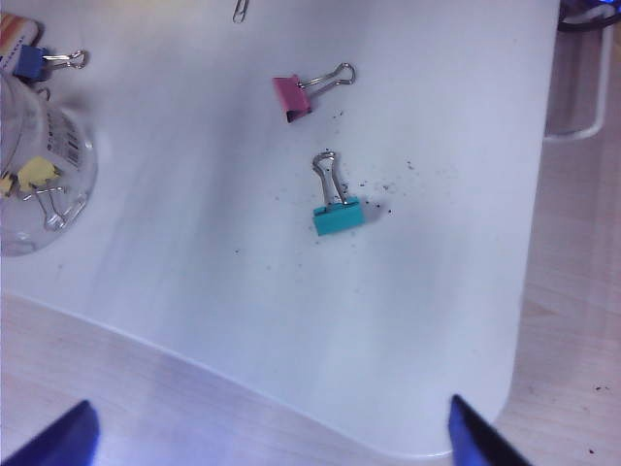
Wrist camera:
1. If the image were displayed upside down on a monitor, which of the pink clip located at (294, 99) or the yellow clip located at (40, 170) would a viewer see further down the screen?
The pink clip
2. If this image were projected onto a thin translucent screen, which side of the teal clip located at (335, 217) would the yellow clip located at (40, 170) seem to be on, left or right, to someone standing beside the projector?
Left
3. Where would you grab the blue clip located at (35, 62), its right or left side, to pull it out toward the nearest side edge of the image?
Left
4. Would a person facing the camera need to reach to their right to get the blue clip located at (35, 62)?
Yes
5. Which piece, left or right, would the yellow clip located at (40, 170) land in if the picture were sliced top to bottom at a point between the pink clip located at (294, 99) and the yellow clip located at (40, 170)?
Left
